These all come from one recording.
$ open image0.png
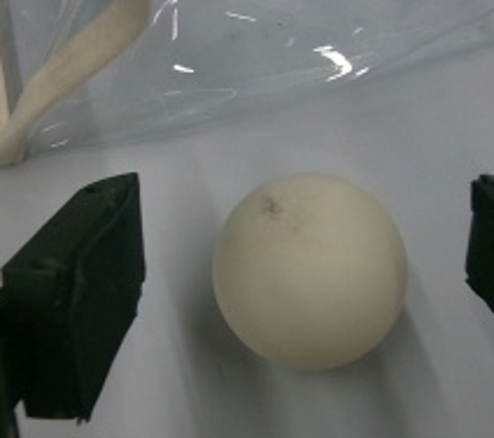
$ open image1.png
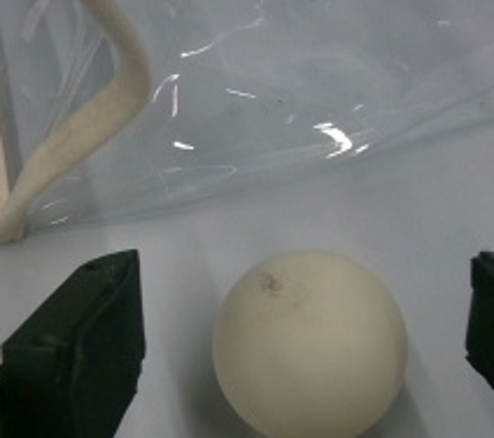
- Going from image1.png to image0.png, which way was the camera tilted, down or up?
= down
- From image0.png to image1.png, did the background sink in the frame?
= yes
